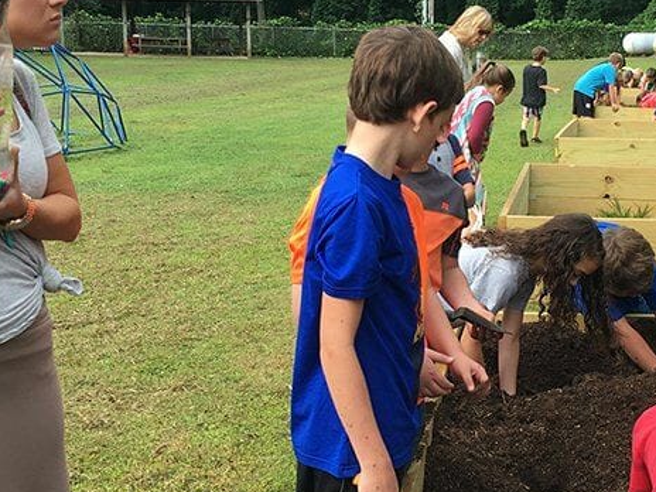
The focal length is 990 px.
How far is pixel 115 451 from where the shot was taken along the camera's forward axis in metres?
4.65

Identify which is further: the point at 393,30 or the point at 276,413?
the point at 276,413

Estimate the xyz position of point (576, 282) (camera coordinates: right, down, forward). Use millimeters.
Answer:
(1187, 173, 4637)

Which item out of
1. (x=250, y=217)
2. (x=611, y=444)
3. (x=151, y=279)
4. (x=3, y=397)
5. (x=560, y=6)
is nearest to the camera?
(x=3, y=397)

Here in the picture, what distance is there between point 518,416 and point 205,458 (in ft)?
4.67

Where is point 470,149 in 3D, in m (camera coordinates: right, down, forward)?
(1.02, -0.70, 7.07)

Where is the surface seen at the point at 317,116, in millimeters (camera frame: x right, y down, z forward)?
(-182, -2519, 19479)

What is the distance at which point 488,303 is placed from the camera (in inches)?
187

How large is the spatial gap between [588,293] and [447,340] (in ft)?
5.88

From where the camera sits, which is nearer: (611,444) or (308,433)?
(308,433)

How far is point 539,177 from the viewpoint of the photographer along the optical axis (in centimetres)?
874

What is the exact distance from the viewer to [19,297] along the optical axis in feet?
7.24

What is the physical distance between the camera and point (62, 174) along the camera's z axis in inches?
99.4

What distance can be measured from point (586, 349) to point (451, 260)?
1549 millimetres

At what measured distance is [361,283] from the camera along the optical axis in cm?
225

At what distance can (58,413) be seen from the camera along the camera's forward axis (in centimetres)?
242

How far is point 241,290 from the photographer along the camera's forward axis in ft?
24.0

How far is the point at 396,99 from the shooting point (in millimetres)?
2335

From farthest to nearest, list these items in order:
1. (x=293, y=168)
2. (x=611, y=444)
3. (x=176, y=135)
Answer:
(x=176, y=135) > (x=293, y=168) > (x=611, y=444)

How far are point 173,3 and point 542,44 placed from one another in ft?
59.4

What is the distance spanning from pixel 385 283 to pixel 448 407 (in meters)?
2.40

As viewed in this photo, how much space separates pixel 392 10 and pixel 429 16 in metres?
14.5

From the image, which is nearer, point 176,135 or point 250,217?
point 250,217
